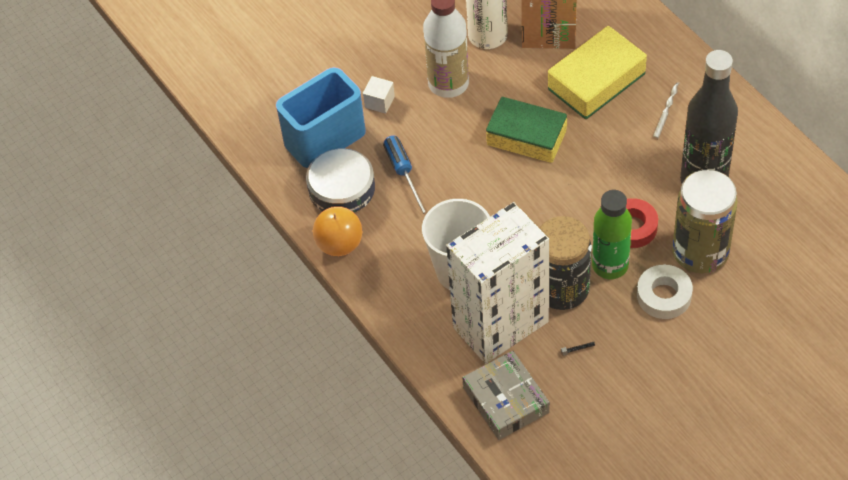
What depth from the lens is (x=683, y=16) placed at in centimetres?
271.3

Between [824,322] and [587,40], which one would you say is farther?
[587,40]

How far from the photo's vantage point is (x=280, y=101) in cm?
223.7

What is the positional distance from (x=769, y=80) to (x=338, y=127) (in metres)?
0.710

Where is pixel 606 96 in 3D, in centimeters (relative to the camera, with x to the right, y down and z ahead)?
(23.5, -18.5, 229.0)

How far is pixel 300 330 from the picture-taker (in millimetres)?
3010

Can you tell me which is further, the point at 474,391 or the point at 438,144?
the point at 438,144

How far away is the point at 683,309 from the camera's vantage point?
2116 millimetres

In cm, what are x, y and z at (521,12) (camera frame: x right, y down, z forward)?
(12.7, -29.6, 230.7)

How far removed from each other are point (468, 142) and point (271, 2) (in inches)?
14.46

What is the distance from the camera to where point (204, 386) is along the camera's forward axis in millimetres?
2959

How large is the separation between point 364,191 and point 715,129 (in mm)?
439

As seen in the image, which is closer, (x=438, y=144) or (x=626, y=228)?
(x=626, y=228)

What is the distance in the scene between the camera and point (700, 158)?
2.152 m

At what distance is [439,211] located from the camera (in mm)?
2120

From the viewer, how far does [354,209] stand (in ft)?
7.287

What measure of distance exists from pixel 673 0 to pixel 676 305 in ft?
2.479
